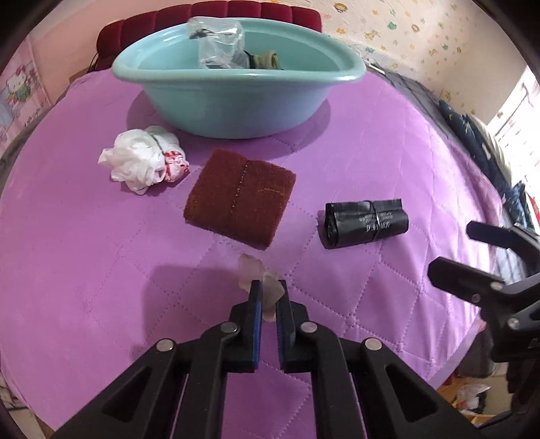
What is the distance between the camera and the white crumpled bag at (144,161)?
A: 12.8 cm
B: 8.4 cm
A

Give me the range from the camera to the black rolled bag at (366,223).
A: 6.9 cm
B: 14.6 cm
B

Along the viewing direction, how far away is the point at (380,257)?
A: 36.4 cm
B: 16.2 cm
C: 10.9 cm
D: 24.3 cm
B

I'd like the distance from the camera to the point at (113,223).
A: 43.5 cm
B: 14.4 cm
C: 8.3 cm
D: 25.0 cm
B

How far from the camera would you say the light blue basin at (236,101) is?
A: 12.7 cm
B: 22.9 cm
C: 3.9 cm
D: 7.0 cm
A

Estimate how far the white crumpled bag at (144,161) lies from the dark red folded cloth at (237,198) in the physical scene.
A: 4.2 cm
B: 7.8 cm
B

I'm wondering how far the black rolled bag at (366,223) is from the light blue basin at (236,101).
A: 6.9 cm
B: 13.3 cm
C: 1.8 cm
D: 3.6 cm
B

